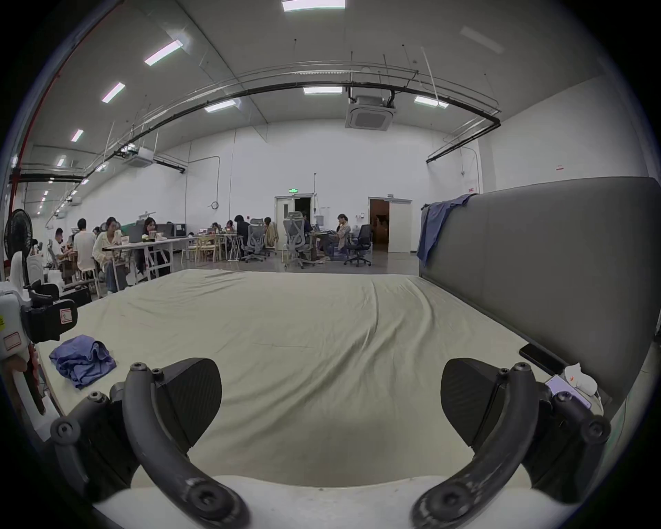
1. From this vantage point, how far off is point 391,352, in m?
roughly 0.47 m
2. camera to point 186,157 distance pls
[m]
roughly 6.57 m
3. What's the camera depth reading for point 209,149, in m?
roughly 6.54 m
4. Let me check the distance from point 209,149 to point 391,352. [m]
roughly 9.74 m
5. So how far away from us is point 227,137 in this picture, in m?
roughly 6.46 m
